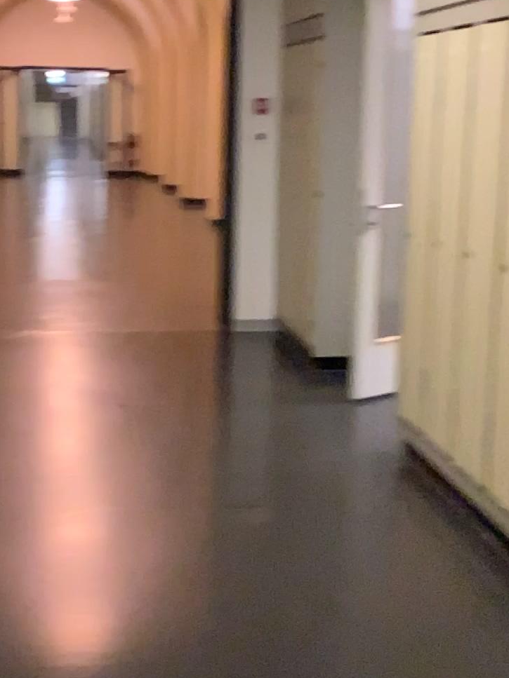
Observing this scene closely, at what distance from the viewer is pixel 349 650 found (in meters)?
3.10

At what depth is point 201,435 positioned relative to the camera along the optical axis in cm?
502

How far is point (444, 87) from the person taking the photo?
3927 mm

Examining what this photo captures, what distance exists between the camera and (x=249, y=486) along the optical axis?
14.3 ft

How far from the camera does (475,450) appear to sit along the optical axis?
151 inches

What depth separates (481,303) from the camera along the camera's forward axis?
3.76 meters

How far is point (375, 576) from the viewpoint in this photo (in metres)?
3.58

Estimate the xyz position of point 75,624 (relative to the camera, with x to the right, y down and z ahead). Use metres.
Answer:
(-0.51, 0.80, 3.18)

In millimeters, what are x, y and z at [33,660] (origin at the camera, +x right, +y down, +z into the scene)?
(-582, 845, 2960)

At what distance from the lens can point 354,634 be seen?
3.19 m

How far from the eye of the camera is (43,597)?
131 inches

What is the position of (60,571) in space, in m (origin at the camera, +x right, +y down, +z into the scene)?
(-0.61, 0.73, 3.52)
